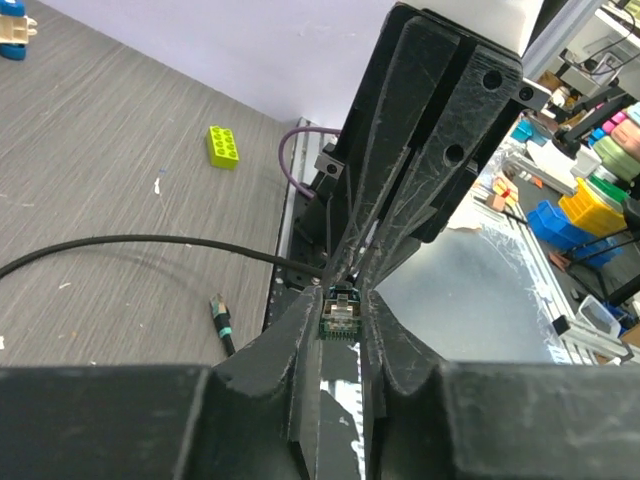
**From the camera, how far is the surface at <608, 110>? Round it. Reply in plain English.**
123 centimetres, roughly.

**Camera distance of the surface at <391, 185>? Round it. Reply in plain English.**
It's roughly 18 centimetres from the lens.

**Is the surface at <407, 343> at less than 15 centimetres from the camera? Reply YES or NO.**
YES

